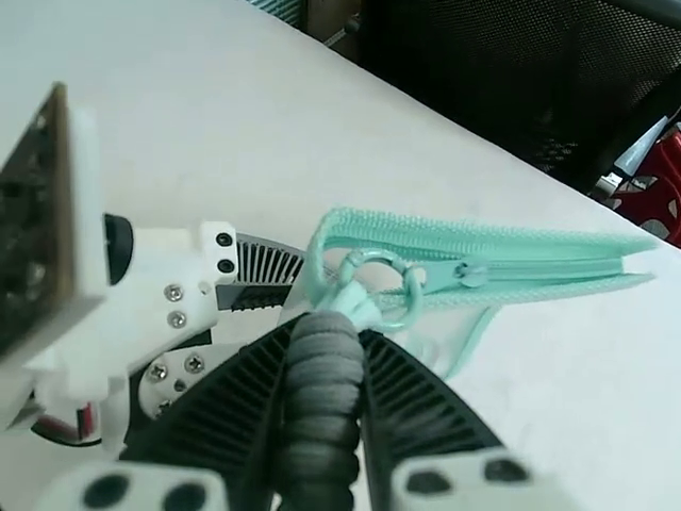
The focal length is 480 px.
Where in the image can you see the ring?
[379, 285]

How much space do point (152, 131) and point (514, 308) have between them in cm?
35.7

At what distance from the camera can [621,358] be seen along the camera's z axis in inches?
16.80

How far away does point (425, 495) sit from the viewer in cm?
7.4

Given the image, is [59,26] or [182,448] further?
[59,26]

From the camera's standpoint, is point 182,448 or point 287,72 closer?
point 182,448

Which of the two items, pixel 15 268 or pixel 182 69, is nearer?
pixel 15 268

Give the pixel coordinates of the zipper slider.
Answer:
(469,274)

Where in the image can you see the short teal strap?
[346, 303]

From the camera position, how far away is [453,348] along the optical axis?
386 millimetres

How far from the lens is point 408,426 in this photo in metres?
0.093

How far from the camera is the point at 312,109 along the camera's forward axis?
0.496m

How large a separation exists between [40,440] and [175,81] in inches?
13.18

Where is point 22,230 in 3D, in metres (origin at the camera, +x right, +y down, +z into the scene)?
(-0.065, -0.005, 0.095)

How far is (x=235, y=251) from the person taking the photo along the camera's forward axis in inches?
6.56

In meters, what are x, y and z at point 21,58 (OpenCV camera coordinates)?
(-0.304, -0.182, 0.439)

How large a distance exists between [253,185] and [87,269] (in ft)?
1.141

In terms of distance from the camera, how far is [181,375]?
0.473ft

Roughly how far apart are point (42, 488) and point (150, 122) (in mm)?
299

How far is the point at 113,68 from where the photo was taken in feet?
1.501
